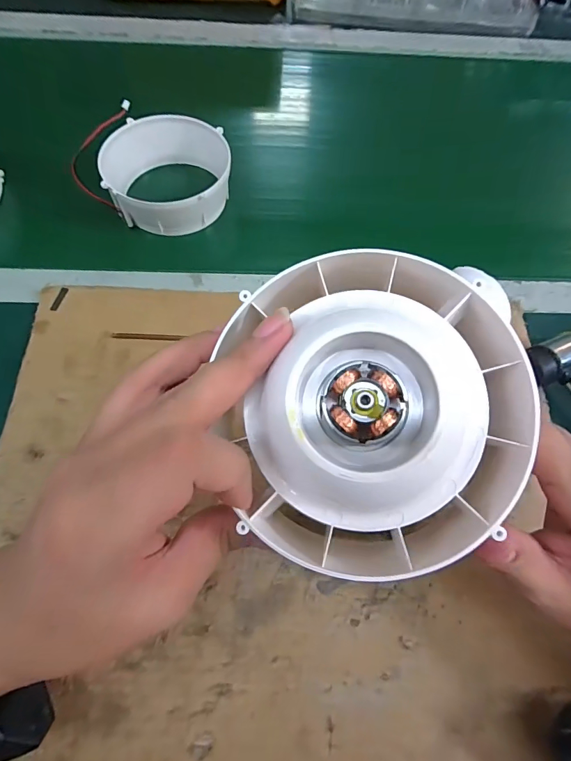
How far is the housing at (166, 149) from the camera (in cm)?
41.3
